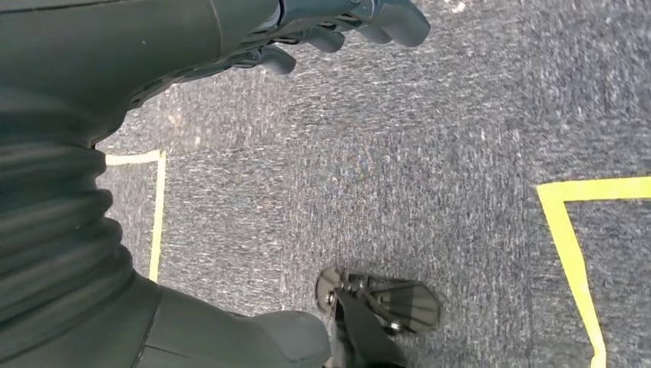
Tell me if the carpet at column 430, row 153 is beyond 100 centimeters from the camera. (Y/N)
N
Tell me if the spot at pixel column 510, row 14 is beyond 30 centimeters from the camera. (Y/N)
Y
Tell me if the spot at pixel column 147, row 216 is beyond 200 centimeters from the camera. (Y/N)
N
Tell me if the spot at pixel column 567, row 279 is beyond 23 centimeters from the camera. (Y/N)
Y
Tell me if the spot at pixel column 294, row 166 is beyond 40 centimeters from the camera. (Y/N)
Y
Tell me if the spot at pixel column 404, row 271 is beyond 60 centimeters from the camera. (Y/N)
N
